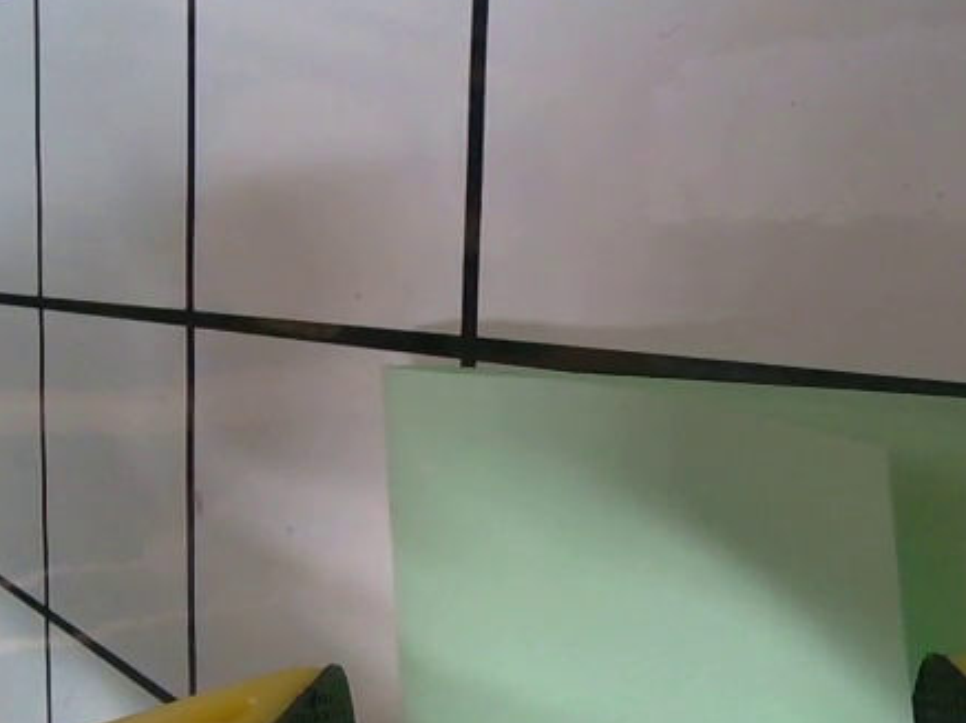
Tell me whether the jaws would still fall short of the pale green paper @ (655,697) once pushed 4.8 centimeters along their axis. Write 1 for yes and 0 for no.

0

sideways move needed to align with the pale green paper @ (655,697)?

right by 0.4 centimeters

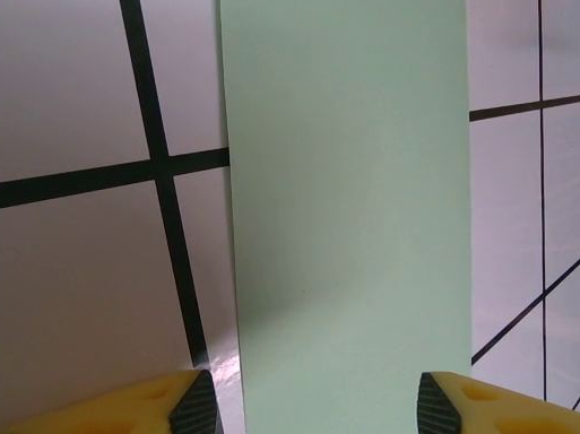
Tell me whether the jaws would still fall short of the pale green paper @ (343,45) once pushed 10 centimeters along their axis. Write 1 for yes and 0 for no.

0

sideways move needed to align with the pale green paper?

right by 0.7 centimeters

